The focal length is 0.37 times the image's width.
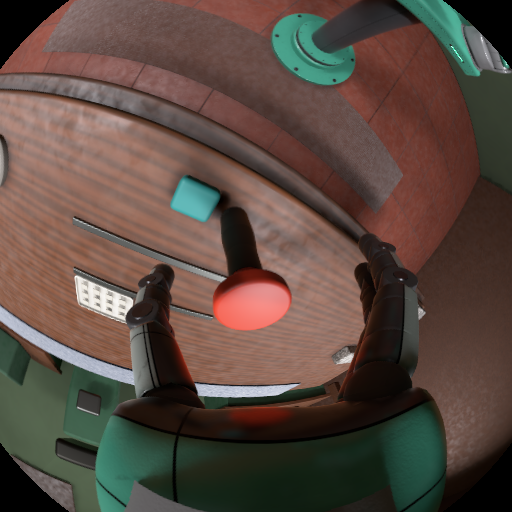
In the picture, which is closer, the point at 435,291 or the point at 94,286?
the point at 94,286

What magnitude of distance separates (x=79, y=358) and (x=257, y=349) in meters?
0.774

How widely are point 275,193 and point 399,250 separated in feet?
7.150

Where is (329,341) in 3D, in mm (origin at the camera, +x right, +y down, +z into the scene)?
(286, 333, 655)

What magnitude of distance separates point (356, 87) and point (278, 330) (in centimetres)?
145.3

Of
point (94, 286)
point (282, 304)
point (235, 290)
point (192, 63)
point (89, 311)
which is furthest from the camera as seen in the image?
point (192, 63)

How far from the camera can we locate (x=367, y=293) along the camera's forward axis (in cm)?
9.8

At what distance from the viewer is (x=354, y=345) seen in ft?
2.551

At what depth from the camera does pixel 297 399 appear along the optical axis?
5.867ft

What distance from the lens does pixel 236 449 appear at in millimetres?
18

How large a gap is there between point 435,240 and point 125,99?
3.213 m

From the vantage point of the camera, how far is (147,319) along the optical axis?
0.072 metres

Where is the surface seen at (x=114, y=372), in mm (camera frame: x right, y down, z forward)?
(-619, 510, 562)

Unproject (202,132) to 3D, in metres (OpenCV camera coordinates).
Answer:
(-0.083, -0.193, 0.247)

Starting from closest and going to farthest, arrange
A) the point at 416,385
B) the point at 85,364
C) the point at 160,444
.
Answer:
the point at 160,444 < the point at 85,364 < the point at 416,385

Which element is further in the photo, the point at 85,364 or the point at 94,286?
the point at 85,364

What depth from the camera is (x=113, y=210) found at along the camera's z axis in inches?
9.40

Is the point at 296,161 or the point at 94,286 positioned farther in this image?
the point at 296,161

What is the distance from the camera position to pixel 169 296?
11.3cm

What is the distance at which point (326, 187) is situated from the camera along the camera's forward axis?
3.891 feet

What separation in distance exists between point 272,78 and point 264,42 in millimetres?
252

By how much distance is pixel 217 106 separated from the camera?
78.5 cm

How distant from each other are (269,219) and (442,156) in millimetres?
2310
